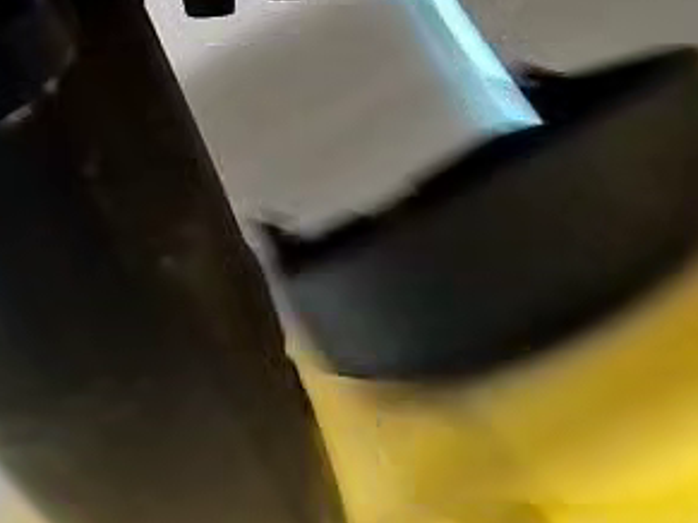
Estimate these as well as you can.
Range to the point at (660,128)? Maybe 10.7 cm.
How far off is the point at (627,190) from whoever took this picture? Maybe 11.0 cm.
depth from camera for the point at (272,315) I'd estimate 7.9 cm.
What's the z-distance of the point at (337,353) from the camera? I'd estimate 12.2 cm.
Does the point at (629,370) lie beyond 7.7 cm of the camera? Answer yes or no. Yes
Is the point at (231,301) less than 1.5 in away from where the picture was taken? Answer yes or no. No
